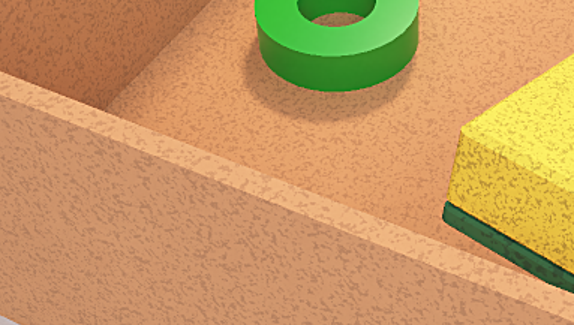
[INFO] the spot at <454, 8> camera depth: 47.9 centimeters
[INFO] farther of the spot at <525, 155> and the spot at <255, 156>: The spot at <255, 156>
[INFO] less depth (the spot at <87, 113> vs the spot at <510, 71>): The spot at <87, 113>
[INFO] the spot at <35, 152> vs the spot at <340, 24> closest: The spot at <35, 152>
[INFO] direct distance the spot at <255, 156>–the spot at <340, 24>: 8.1 centimeters
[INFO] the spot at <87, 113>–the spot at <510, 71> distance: 21.9 centimeters
